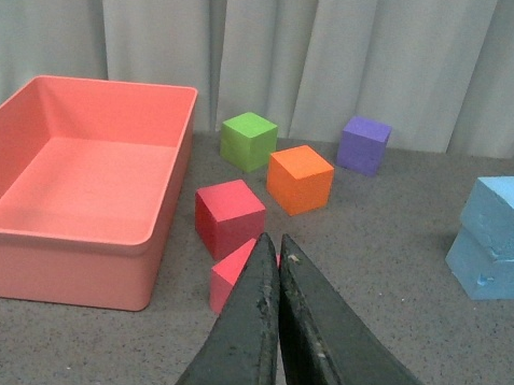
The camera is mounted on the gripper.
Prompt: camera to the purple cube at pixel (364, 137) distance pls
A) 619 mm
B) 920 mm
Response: A)

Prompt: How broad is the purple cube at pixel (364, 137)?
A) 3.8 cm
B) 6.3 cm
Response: B)

